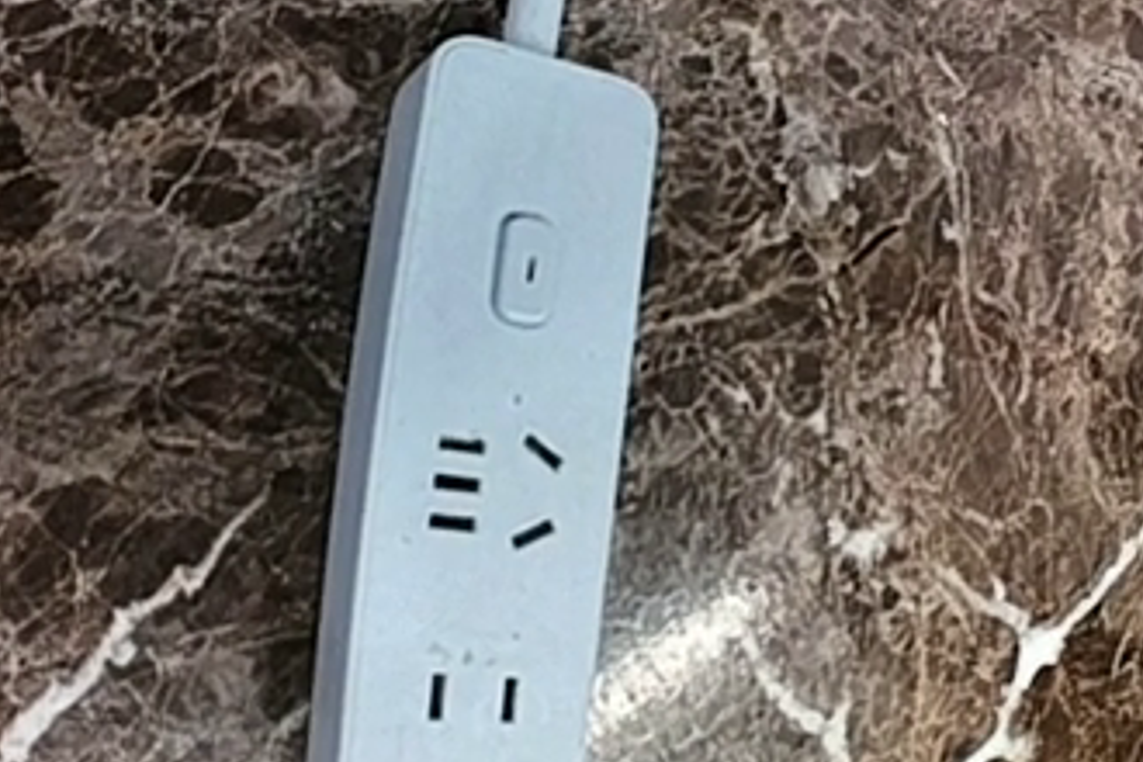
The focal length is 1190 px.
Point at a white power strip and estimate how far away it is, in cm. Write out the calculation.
Pixel: (486, 413)
Opposite edges: (333, 532), (605, 563)
Size in pixels = √((605 - 333)² + (563 - 532)²) = 274 px
Physical size ≈ 4.6 cm
Depth = focal length × physical size / size in pixels = 1190 × 4.6 / 274 = 20.0 cm
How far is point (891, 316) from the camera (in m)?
0.269
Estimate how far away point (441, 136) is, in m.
0.190
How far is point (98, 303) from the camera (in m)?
0.186
